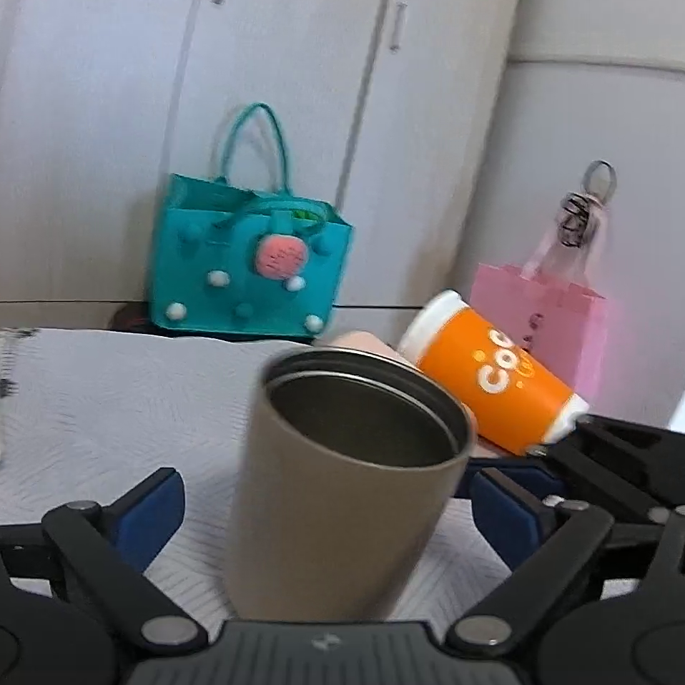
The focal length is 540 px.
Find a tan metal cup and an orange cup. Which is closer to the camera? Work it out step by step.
Tan metal cup: at (334, 557), depth ≈ 15.7 cm
Orange cup: at (520, 405), depth ≈ 34.5 cm
Depths: 15.7 < 34.5
Closer to the camera: tan metal cup
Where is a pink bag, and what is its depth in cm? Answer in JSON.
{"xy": [552, 311], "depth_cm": 89.0}
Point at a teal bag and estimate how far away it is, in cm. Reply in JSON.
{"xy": [242, 263], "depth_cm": 75.8}
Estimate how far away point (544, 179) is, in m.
1.00
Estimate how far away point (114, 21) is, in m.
0.67
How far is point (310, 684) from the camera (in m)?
0.05
